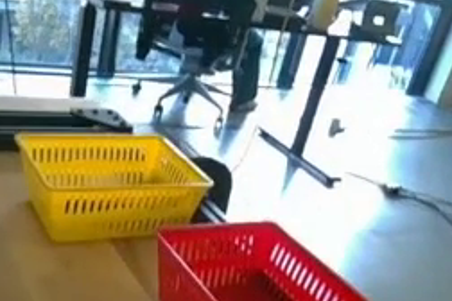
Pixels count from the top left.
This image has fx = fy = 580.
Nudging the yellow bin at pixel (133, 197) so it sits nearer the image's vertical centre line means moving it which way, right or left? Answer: right
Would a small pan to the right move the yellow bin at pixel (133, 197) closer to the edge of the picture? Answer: yes
